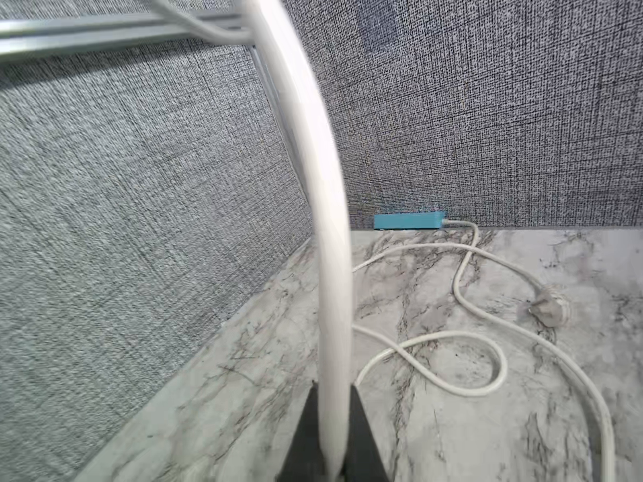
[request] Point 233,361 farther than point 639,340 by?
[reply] Measured from the camera, point 233,361 sits behind point 639,340 by 17.5 centimetres.
